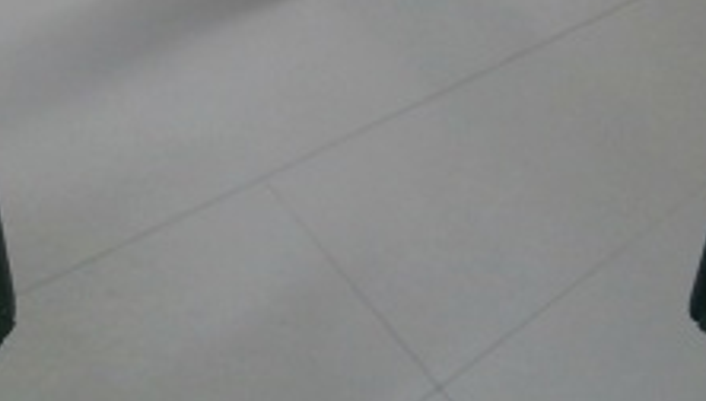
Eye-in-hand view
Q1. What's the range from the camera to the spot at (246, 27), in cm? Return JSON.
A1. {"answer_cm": 28.7}

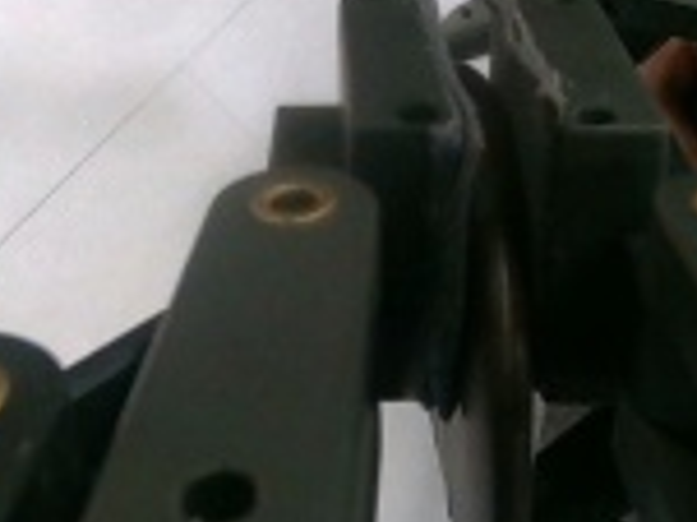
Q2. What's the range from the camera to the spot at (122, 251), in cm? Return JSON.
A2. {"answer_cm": 31.3}

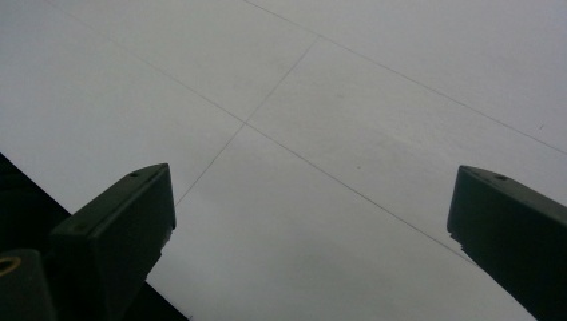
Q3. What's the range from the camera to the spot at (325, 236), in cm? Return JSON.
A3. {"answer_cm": 16.7}

